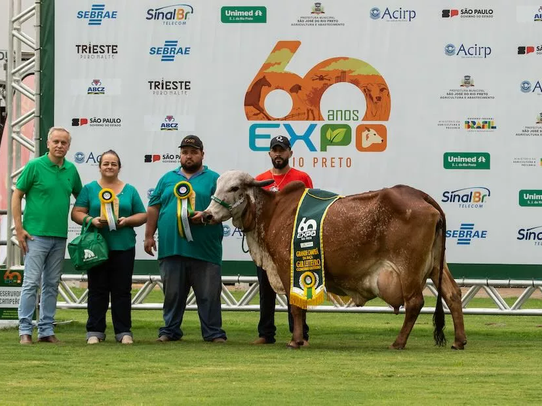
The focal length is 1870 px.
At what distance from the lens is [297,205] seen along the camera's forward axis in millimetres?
16625

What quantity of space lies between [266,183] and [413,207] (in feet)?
4.78

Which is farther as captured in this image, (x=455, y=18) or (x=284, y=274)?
(x=455, y=18)

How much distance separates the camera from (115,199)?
16678 mm

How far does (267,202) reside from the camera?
55.5 feet

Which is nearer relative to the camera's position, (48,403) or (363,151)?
(48,403)

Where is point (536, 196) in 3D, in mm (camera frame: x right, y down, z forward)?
(2756, -65, 19454)

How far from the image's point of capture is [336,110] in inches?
780

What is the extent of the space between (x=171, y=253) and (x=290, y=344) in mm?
1635

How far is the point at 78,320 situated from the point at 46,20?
402cm

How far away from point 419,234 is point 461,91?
4.12m

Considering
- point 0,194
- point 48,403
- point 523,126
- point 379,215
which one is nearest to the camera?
point 48,403

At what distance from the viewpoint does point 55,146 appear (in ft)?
54.2

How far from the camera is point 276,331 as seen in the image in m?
20.1

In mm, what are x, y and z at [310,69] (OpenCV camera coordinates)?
(424, -1414, 19867)

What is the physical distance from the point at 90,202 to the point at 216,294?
1475mm

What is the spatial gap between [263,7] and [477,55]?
92.1 inches

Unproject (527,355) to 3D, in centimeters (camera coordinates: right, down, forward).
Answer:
(211, 126, 1544)

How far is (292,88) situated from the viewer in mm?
19867

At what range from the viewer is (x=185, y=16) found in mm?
20214

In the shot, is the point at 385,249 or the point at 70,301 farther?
the point at 70,301

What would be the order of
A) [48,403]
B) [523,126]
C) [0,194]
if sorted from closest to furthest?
[48,403], [523,126], [0,194]

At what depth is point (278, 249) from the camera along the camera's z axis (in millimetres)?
16598
